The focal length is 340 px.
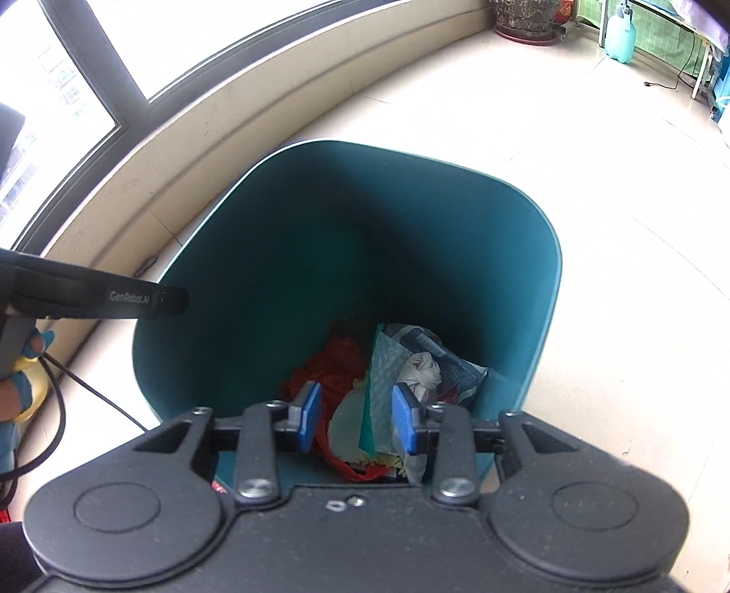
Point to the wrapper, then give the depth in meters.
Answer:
(339,365), 0.392 meters

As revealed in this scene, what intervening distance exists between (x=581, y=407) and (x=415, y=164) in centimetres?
37.2

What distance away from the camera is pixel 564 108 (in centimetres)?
62.9

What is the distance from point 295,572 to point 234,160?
2.458ft

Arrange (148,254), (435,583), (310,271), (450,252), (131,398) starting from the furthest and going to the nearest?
1. (148,254)
2. (131,398)
3. (310,271)
4. (450,252)
5. (435,583)

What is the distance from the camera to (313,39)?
571 millimetres

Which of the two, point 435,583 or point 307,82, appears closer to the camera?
point 435,583

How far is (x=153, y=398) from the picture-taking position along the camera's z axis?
0.566ft

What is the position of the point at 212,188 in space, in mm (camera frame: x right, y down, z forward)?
(-314, -264, 640)

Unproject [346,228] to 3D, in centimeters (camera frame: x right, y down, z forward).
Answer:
(-1.3, -7.8, 31.1)

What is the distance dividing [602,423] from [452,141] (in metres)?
0.577

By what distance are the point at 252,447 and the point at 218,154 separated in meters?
0.694

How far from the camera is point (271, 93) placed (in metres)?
0.599

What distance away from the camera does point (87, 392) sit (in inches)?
19.94

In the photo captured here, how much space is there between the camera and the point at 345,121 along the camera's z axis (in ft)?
2.295

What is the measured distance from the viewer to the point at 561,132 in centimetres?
58.8

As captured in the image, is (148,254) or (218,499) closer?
(218,499)

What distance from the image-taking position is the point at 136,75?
1.371ft
